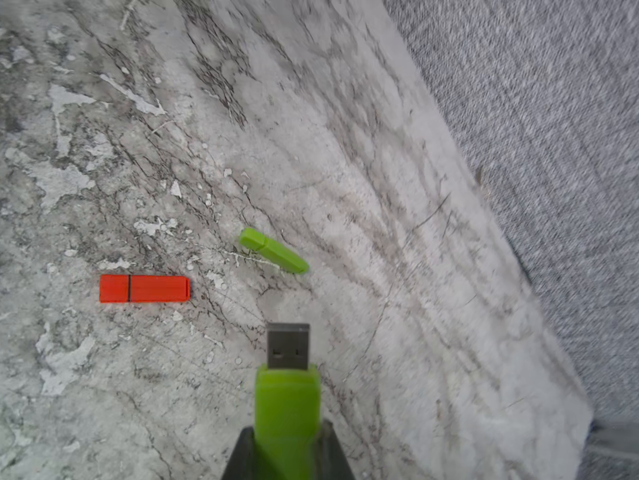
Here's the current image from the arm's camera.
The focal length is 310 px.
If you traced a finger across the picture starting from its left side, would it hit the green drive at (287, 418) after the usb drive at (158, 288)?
Yes.
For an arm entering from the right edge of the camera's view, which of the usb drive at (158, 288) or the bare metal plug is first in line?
The bare metal plug.
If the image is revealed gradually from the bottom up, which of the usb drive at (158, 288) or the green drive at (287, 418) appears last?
The usb drive.
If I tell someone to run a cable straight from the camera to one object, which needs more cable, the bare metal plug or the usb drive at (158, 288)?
The usb drive.
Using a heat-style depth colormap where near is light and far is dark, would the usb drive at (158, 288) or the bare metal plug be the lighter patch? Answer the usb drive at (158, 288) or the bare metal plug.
The bare metal plug.
